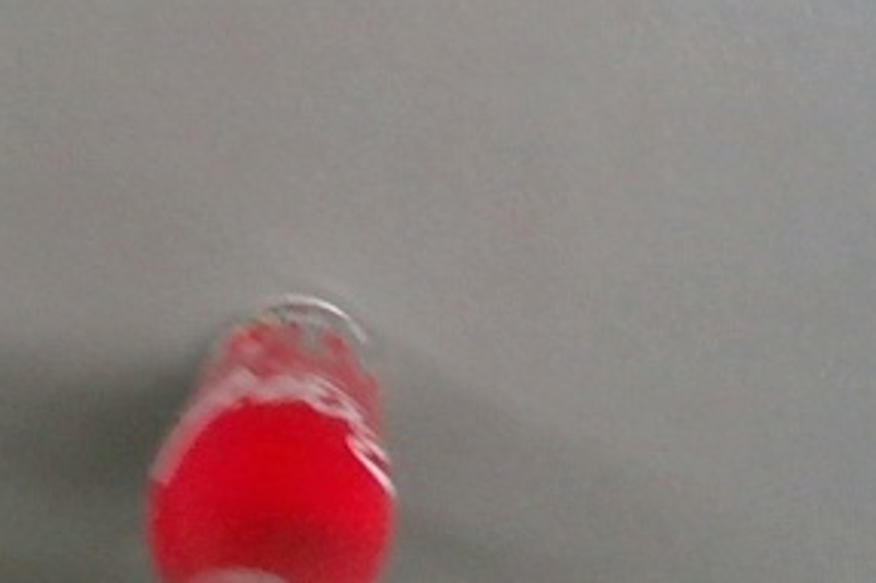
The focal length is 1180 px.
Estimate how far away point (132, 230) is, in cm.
34.6
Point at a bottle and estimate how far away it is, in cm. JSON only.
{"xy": [270, 508], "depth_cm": 20.7}
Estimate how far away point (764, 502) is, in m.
0.35
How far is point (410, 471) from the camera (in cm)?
35.6
